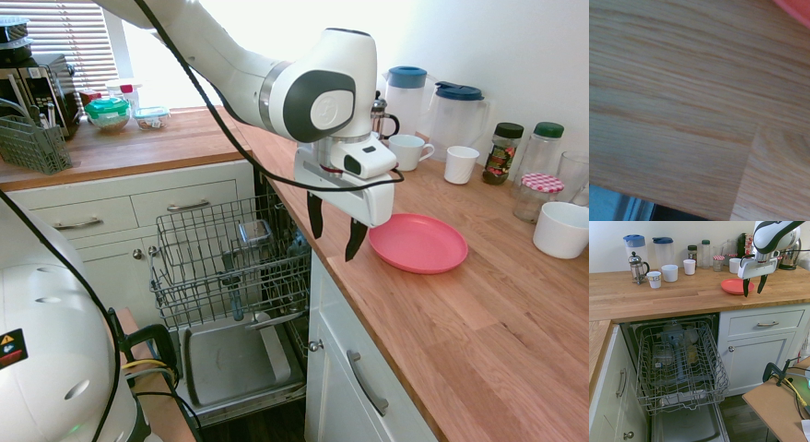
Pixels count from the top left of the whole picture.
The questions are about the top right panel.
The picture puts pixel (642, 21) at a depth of 21.6 centimetres.
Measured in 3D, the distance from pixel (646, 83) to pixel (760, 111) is 5.7 centimetres.
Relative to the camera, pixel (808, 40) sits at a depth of 21.2 centimetres.
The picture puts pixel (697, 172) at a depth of 21.7 centimetres.
